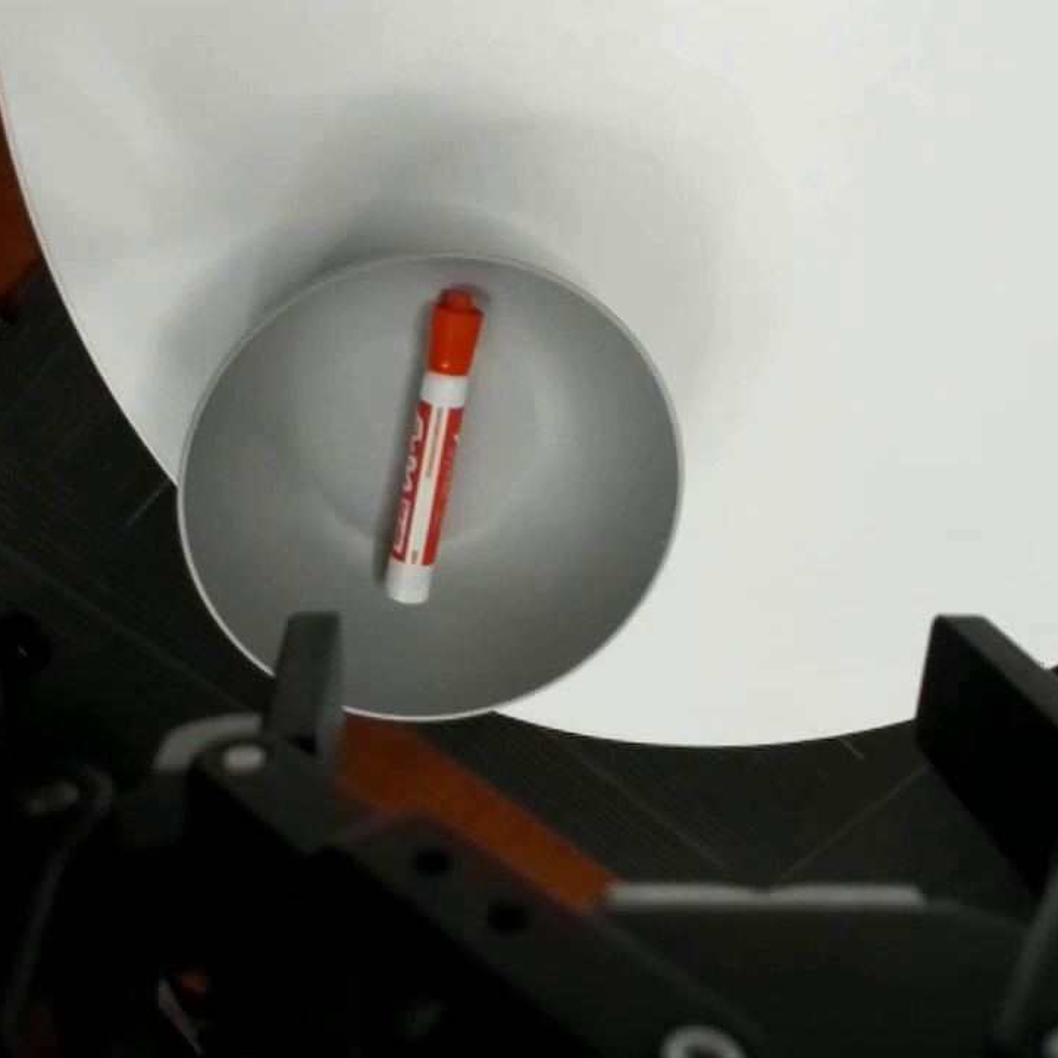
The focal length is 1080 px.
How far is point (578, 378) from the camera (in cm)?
39.6
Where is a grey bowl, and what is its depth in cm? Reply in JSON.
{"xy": [565, 490], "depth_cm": 42.0}
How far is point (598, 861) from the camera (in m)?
1.48
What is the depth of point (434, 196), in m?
0.38
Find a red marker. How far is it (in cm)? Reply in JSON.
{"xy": [453, 318], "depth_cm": 37.7}
